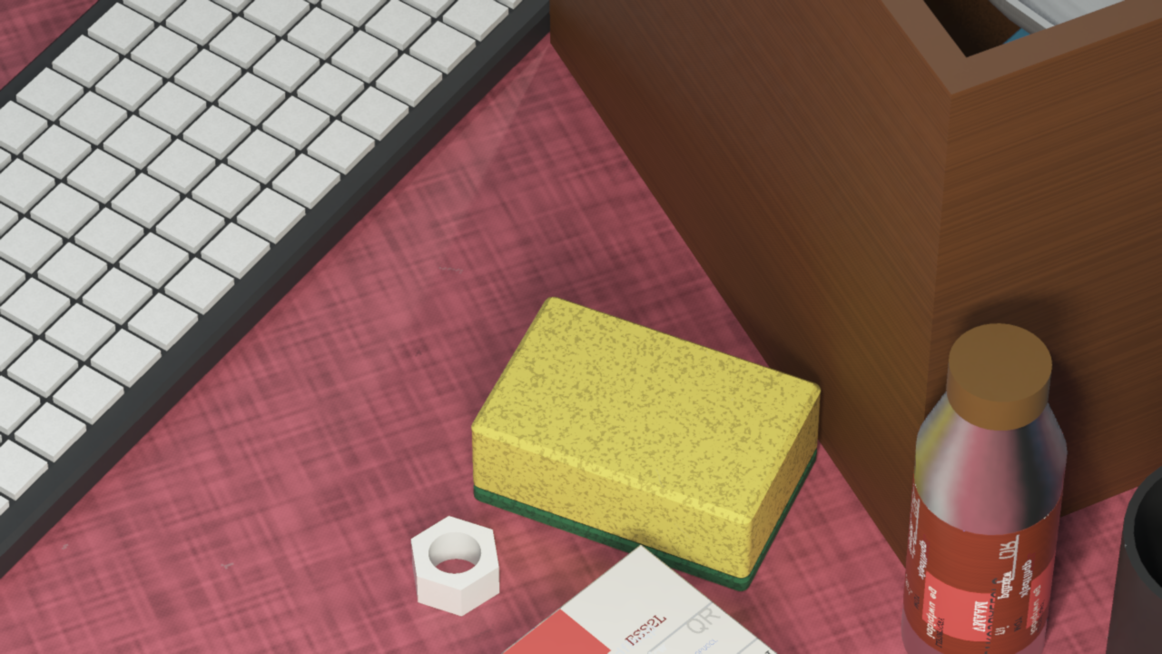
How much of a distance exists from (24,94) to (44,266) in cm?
7.8

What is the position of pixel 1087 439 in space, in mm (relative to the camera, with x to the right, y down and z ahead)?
(158, 35, 1492)

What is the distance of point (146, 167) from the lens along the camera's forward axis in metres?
1.597

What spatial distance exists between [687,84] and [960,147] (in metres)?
0.198

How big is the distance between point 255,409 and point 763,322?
0.167 meters

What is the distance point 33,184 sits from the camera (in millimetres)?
1588

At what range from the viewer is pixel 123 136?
1.602 meters

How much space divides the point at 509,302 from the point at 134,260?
124mm

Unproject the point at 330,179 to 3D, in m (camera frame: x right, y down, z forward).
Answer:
(-0.083, -0.049, 1.590)

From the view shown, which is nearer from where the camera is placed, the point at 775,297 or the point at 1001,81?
the point at 1001,81

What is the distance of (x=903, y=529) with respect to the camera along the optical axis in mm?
1493

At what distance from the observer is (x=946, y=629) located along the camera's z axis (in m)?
1.454

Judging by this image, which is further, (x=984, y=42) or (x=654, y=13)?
(x=984, y=42)

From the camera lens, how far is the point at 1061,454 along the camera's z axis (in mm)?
1413

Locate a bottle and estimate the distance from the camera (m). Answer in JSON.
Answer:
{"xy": [985, 501], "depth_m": 1.404}

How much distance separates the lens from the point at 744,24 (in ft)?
4.820

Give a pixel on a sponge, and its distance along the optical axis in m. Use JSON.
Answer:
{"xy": [645, 442], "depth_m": 1.490}

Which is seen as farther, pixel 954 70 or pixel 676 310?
pixel 676 310

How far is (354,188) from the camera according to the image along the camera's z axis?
5.220 feet
